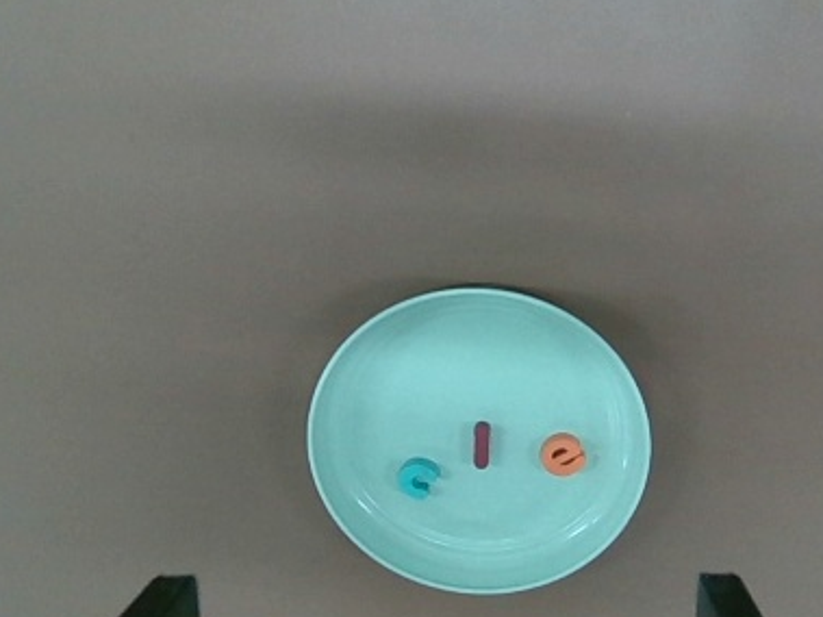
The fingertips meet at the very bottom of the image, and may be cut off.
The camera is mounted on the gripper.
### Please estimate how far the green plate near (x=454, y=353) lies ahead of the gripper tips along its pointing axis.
around 12.7in

